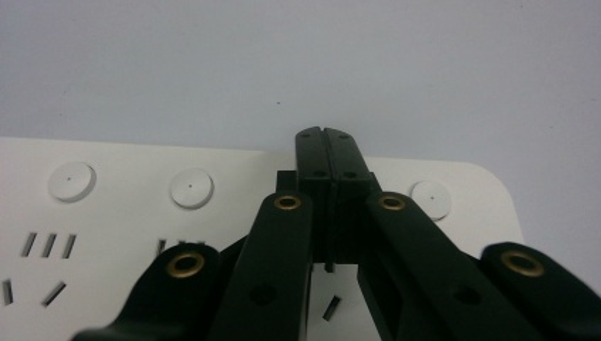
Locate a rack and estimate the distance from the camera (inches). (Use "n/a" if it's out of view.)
n/a

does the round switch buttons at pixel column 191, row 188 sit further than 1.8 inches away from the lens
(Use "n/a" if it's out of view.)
Yes

